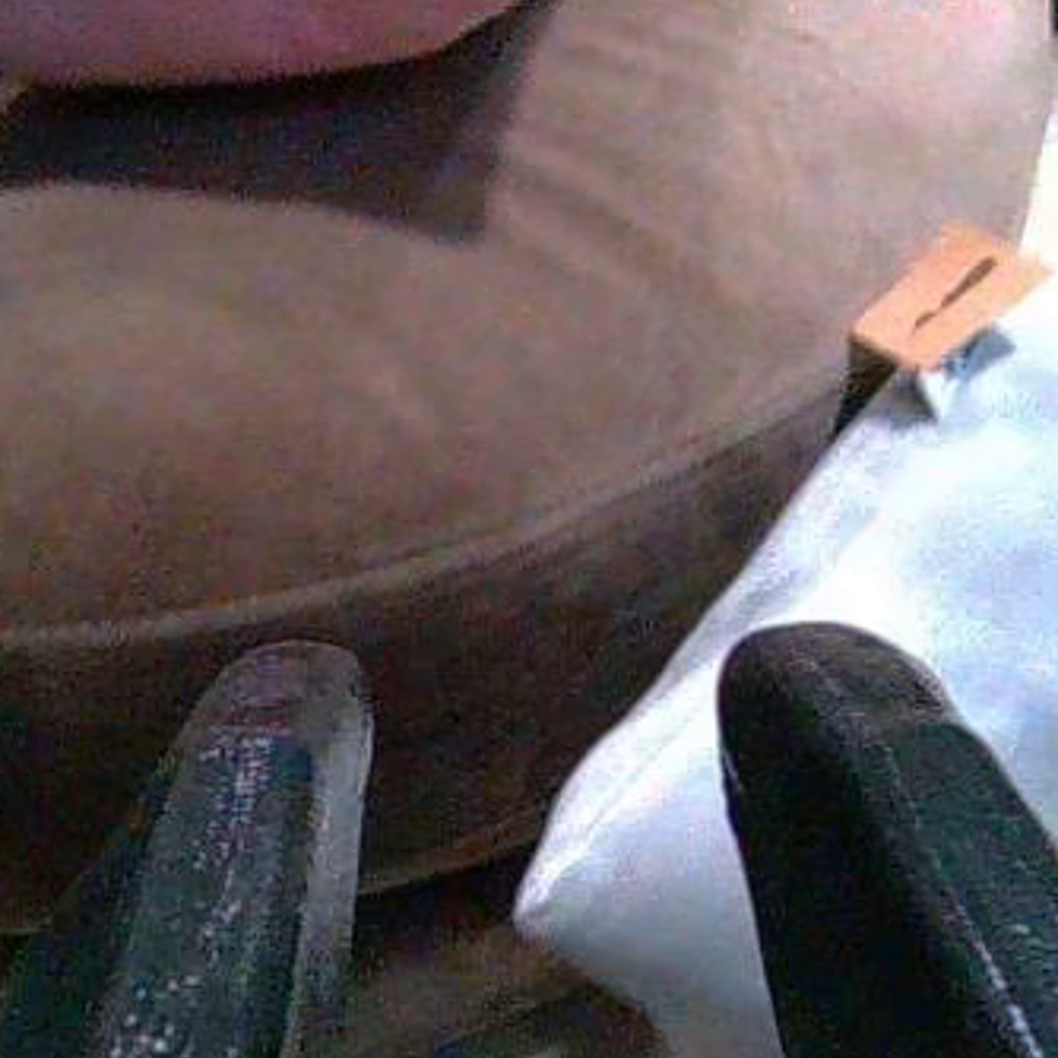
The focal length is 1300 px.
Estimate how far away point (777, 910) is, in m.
0.091
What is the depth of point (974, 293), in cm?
37.3
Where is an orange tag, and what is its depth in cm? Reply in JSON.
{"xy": [974, 277], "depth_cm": 37.5}
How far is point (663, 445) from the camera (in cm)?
37.1
